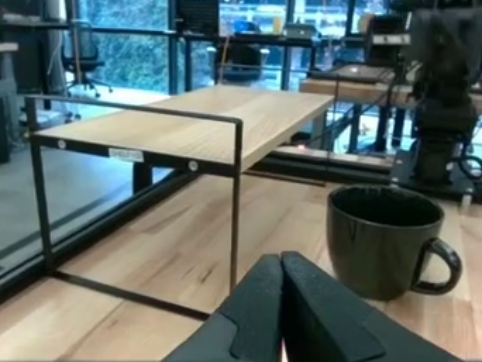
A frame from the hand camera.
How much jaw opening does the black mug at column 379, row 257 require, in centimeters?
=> around 10.5 centimeters
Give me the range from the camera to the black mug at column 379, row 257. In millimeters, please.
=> around 412 millimeters
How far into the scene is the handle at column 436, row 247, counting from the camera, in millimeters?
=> around 413 millimeters
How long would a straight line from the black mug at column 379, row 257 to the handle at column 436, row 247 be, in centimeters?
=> around 5.2 centimeters
